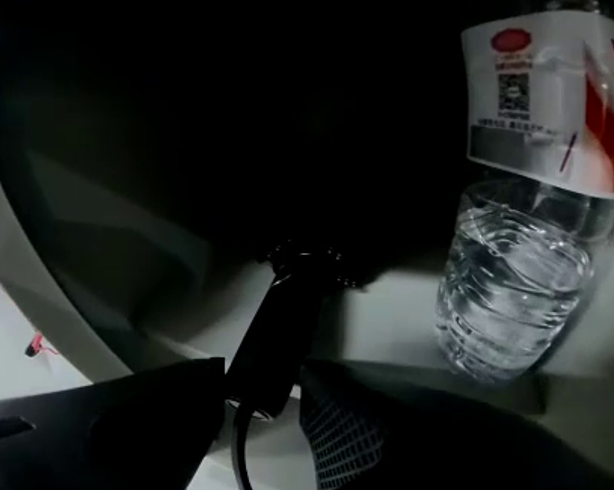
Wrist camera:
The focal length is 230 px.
Query: Checking: how far is the spot at pixel (x=406, y=320) from my camera right now? In centimeters, please. Number only.
Result: 15.8
Query: What distance is the point located at (x=281, y=327) from the camera at? In centimeters, please. Number only.
Result: 11.9
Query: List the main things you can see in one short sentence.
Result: A clear plastic bottle with a label, a black cylindrical object with a cord, black gripper fingers and a small red item at the left are in view.
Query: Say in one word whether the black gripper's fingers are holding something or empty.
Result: Holding
Query: distance between the point located at (x=281, y=327) and the spot at pixel (x=468, y=336)? In centimeters, please. Number only.
Result: 10.0
Query: Tell me if the spot at pixel (x=65, y=147) is beyond 5.1 cm from the camera.
Result: Yes.
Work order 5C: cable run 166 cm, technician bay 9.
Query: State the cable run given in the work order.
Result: 166 cm
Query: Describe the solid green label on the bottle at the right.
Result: The bottle's label isn't solid green; it is mostly white with some red and a dark band.
